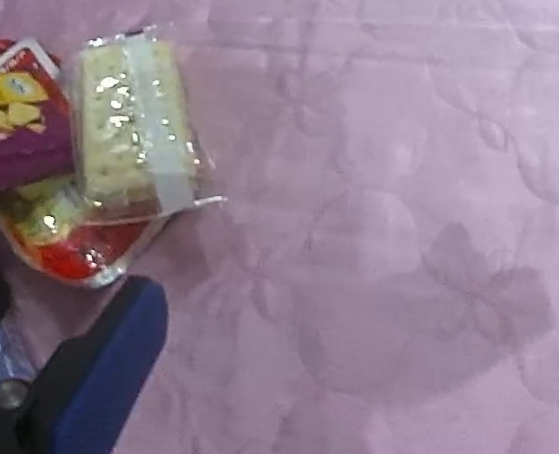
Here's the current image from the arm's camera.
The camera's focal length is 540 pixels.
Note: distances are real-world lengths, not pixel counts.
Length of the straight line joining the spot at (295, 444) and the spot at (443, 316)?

6.4 centimetres.

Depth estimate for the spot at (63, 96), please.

22.4 centimetres.

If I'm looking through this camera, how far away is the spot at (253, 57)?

22.7 centimetres.

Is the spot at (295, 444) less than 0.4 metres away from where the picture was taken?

Yep.

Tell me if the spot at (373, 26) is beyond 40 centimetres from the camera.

Nope.

